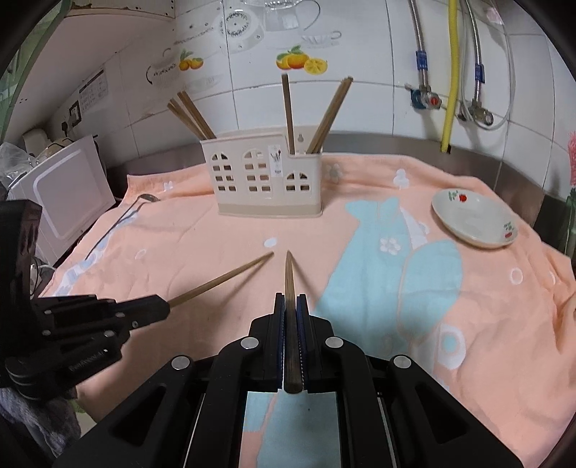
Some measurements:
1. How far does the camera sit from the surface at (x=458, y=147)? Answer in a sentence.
The camera is separated from the surface at (x=458, y=147) by 33.6 centimetres.
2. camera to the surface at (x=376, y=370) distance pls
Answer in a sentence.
The camera sees the surface at (x=376, y=370) at a depth of 6.3 centimetres.
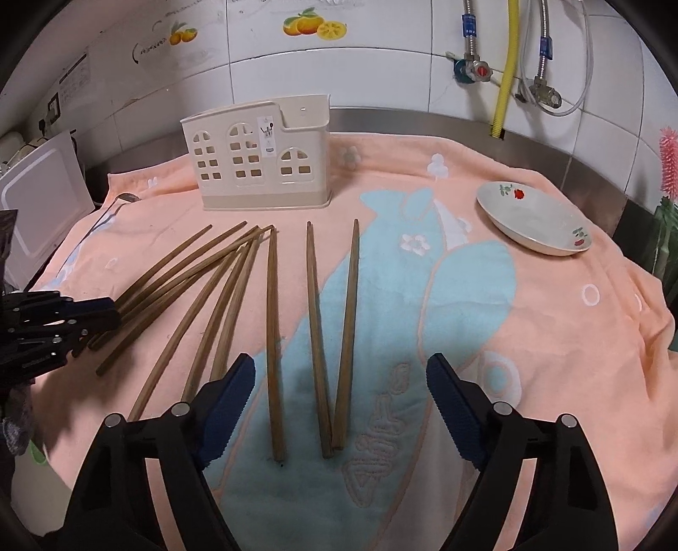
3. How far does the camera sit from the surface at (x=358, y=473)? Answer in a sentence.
The camera is separated from the surface at (x=358, y=473) by 11.9 centimetres.
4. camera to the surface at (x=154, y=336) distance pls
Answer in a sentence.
The camera sees the surface at (x=154, y=336) at a depth of 18.4 centimetres.
